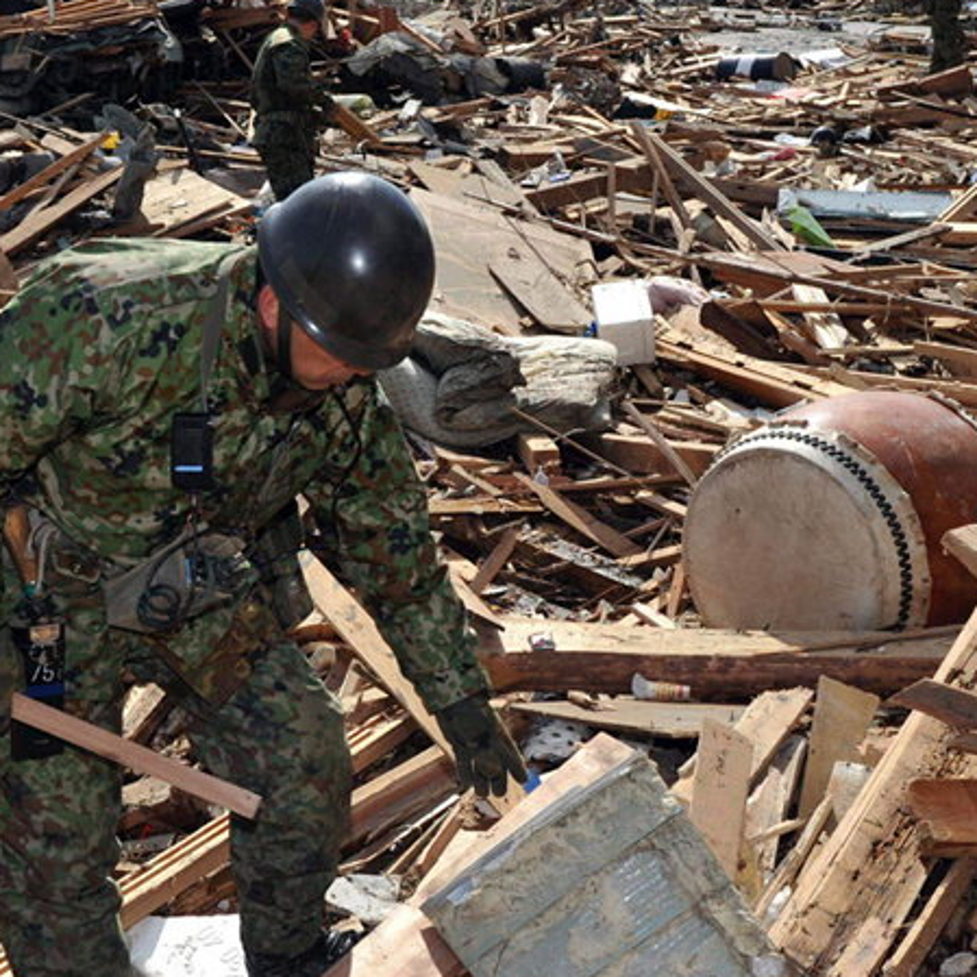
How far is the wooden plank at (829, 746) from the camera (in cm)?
393.0
